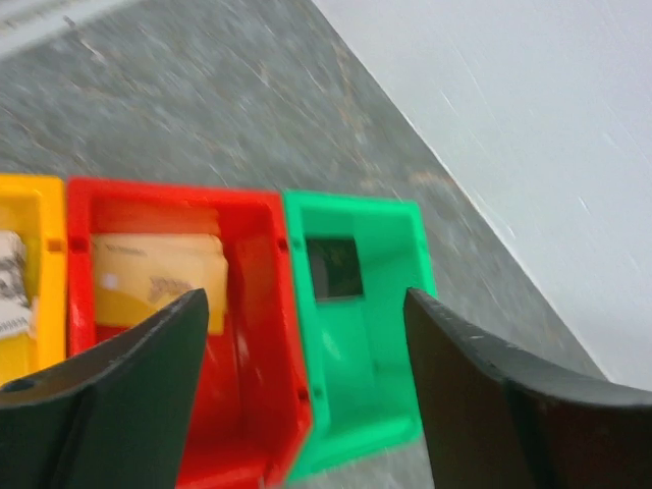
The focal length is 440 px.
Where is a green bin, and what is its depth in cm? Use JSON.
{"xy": [383, 337], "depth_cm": 35.9}
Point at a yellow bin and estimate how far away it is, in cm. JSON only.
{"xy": [47, 204], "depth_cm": 20.7}
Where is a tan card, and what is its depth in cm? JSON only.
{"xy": [152, 276], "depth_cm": 28.7}
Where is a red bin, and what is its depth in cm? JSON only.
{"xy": [260, 337], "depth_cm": 28.1}
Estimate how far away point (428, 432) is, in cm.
12.5
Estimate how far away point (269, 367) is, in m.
0.27
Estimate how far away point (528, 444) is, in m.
0.07
